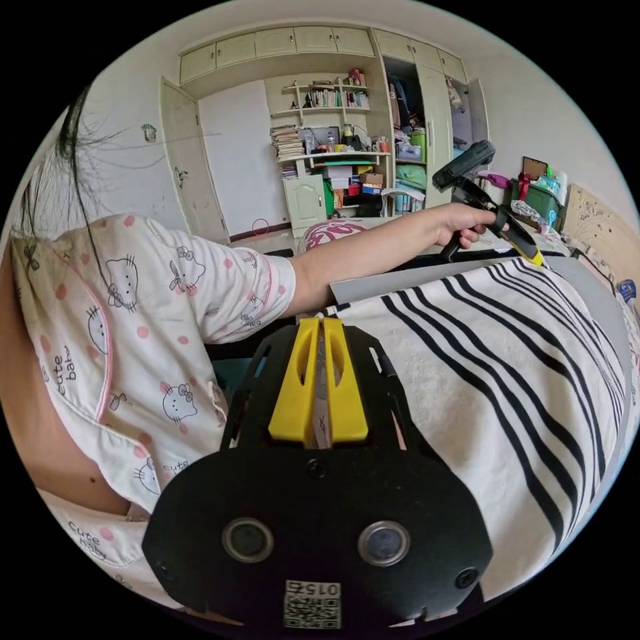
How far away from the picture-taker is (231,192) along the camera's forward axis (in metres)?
2.363

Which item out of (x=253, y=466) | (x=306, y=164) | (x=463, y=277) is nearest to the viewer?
(x=253, y=466)

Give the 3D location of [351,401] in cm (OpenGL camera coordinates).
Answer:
(1.3, -3.0, -6.9)

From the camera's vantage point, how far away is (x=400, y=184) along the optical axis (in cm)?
217.6

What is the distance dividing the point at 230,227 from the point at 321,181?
1694 millimetres

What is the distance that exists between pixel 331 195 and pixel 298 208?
560 millimetres

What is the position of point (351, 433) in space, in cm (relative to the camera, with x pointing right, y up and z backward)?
(1.2, -3.8, -5.9)

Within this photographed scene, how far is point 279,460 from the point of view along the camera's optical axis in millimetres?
47

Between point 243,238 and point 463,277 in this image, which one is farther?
point 243,238

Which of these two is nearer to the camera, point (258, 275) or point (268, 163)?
point (258, 275)

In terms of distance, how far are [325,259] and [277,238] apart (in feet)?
8.996

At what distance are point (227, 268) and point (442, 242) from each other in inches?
13.88

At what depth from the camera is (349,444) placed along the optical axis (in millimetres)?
58

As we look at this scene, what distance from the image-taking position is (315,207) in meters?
2.300

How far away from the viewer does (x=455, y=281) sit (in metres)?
0.233

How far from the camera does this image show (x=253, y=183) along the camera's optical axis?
234.6 cm

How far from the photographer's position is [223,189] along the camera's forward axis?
230.1 centimetres

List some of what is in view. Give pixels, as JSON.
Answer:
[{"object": "shirt", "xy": [500, 373]}, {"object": "board", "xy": [373, 287]}]
